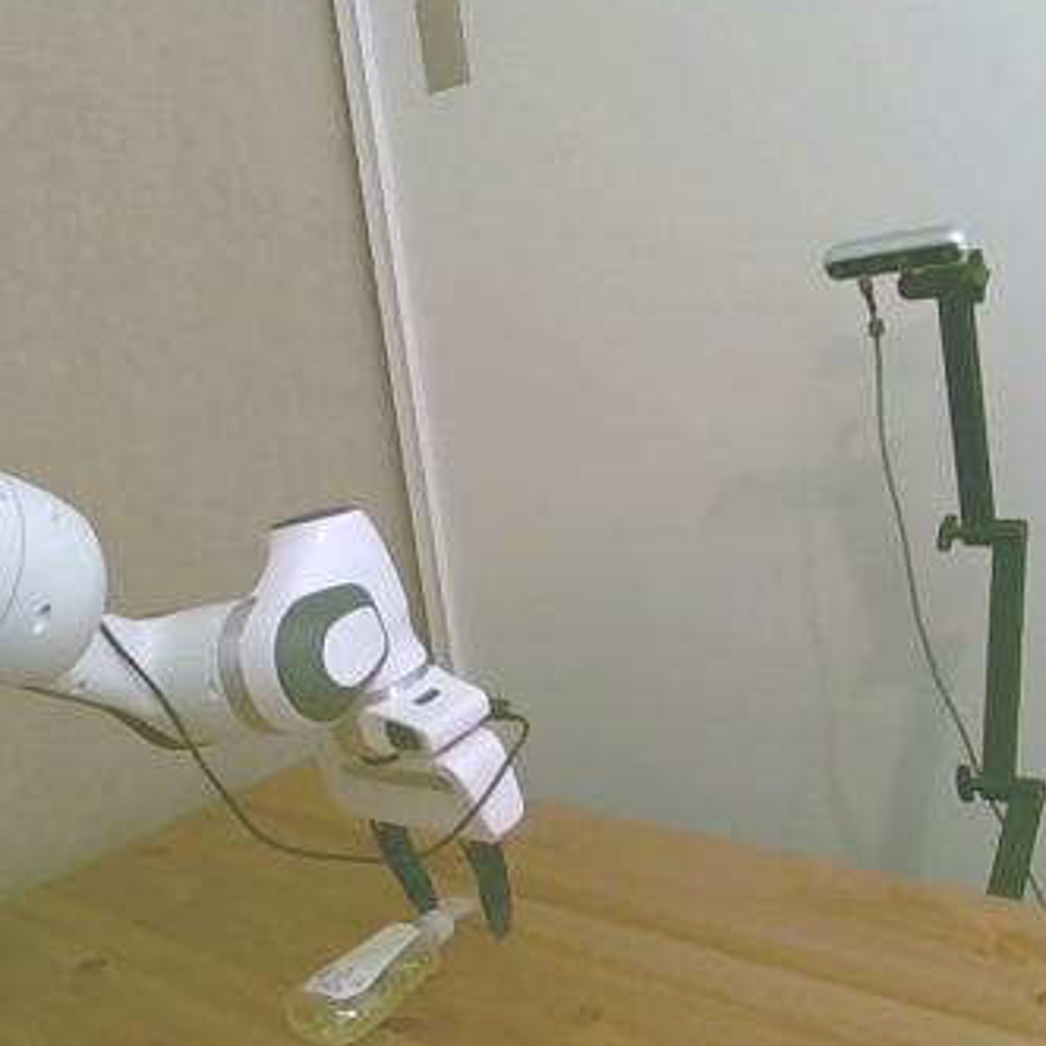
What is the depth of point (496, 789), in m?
0.875
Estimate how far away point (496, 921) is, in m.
0.940
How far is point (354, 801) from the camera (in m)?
0.995
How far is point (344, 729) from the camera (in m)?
0.902
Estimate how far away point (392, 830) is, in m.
0.987
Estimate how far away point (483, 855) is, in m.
0.918
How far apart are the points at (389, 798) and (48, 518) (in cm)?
41.3
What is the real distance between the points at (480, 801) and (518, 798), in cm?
3.4
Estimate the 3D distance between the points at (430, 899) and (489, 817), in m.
0.175
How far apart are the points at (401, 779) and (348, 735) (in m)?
0.060
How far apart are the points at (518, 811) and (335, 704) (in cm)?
16.7
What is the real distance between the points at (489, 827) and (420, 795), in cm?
7.2
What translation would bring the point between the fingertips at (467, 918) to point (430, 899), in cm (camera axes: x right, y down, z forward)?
-3.2, -1.0, 2.4
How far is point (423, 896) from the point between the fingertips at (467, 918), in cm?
4.4
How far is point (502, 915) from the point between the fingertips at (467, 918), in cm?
5.3
